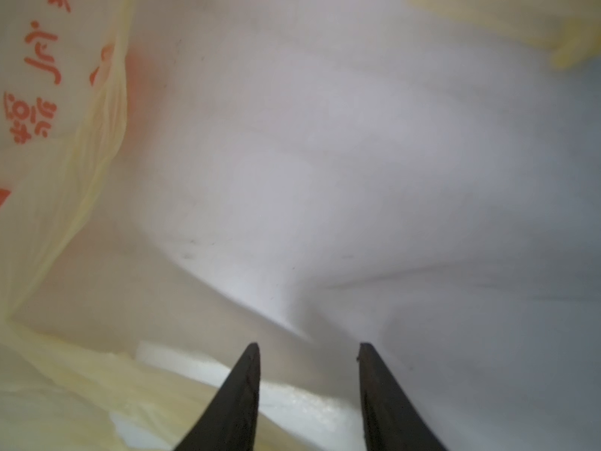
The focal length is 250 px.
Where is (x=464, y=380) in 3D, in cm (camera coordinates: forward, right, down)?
(9.9, 6.4, 5.6)

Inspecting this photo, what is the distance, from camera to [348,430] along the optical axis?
11.0 centimetres

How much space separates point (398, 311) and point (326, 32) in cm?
11.2

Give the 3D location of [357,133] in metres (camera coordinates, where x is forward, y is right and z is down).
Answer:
(0.101, 0.023, -0.035)

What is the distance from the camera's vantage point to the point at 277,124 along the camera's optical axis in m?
0.11

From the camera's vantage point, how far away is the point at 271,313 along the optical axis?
115 millimetres

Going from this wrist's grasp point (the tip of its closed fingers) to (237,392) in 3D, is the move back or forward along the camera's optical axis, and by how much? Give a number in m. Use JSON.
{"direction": "back", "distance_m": 0.024}

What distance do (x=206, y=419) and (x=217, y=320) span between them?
0.190 feet

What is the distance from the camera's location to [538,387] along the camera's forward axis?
9.3 cm

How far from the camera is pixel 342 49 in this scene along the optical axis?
101mm

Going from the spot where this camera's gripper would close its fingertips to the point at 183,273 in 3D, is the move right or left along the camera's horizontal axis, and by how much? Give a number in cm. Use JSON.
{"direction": "left", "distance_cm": 5.9}

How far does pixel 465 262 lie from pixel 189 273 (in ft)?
0.39

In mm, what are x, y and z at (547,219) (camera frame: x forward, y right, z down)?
(89, 90, -2)

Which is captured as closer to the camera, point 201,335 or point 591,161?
point 591,161

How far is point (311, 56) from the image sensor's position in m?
0.10

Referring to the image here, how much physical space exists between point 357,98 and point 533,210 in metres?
0.08

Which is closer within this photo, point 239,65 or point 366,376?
point 366,376

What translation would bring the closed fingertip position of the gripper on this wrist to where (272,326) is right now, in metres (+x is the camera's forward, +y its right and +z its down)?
(0.018, -0.016, -0.005)

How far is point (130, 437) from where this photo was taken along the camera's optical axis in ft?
0.43

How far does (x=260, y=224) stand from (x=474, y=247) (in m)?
0.09

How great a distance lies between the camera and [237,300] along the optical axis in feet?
0.39

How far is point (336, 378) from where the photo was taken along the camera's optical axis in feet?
0.36

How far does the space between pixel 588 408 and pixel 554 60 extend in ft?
0.38

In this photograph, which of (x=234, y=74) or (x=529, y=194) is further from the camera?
(x=234, y=74)

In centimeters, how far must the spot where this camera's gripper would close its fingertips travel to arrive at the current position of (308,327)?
1.6
